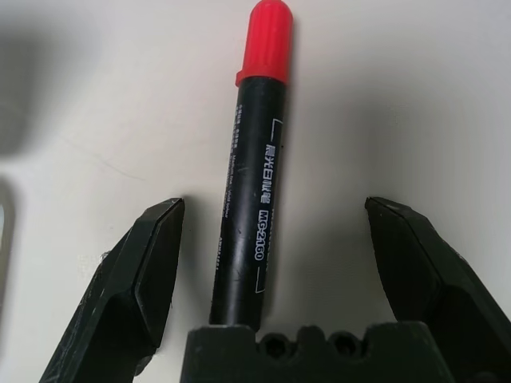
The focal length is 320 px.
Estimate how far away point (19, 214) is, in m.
0.129
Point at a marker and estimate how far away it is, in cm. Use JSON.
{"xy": [261, 81], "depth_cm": 11.5}
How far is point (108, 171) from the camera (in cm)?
12.9
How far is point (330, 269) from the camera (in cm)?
12.4
